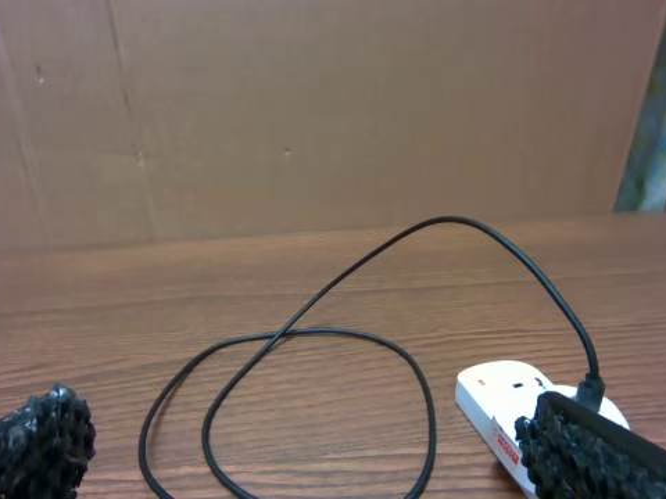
Is the black plug beyond where the jaws end up after a 48 mm advance along their pointing direction? (Y/N) Y
Lateral offset, tool tip to the black plug? 149 mm right
